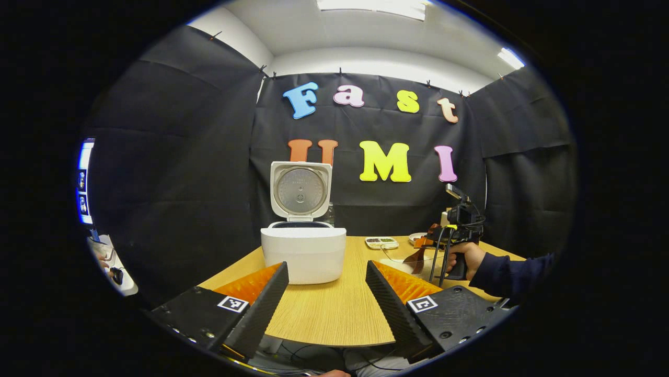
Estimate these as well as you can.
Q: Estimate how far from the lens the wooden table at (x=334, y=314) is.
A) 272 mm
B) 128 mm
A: A
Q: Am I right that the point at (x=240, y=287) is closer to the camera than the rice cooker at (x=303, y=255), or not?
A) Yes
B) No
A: A
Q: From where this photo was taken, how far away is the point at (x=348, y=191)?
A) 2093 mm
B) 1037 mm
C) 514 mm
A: B
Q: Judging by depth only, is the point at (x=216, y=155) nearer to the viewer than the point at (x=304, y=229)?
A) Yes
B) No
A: B
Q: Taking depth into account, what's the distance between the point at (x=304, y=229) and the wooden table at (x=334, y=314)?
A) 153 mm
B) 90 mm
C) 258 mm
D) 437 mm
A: C
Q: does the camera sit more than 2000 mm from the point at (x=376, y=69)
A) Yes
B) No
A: B
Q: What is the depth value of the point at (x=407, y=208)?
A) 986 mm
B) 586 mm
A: A
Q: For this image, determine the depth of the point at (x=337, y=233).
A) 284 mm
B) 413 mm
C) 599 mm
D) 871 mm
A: B
